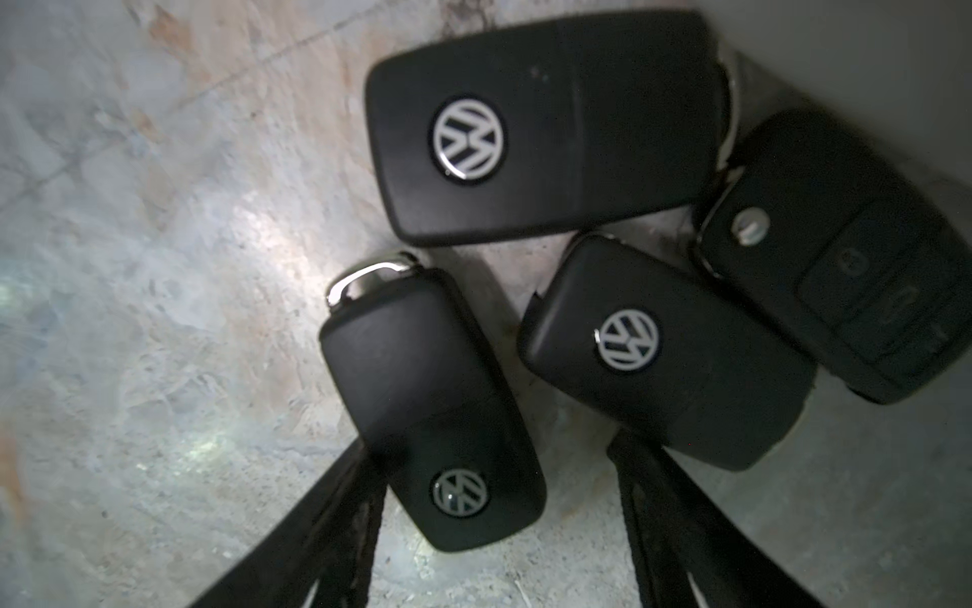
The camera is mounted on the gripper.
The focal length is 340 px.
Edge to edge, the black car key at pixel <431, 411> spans 3.5 cm.
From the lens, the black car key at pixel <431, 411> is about 7.7 cm away.
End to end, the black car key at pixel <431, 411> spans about 6.4 cm.
